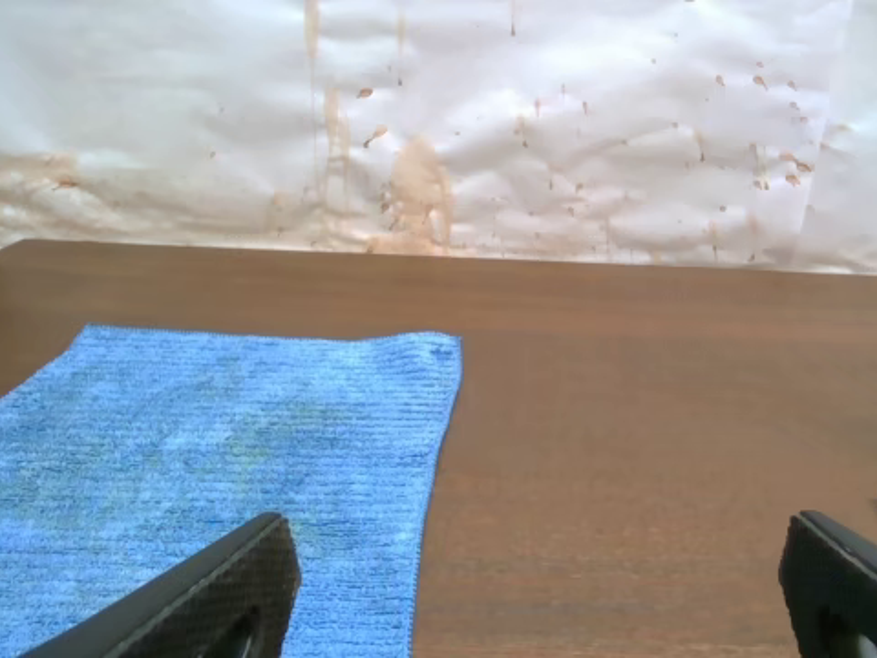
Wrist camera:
A crop window starts centred on the image; to bring it closer to the cloth at column 192, row 459, should it slide left or right?
A: right
B: left
-> B
If this photo were printed across a two-page spread, which page would the cloth at column 192, row 459 be on, right or left?
A: right
B: left
-> B
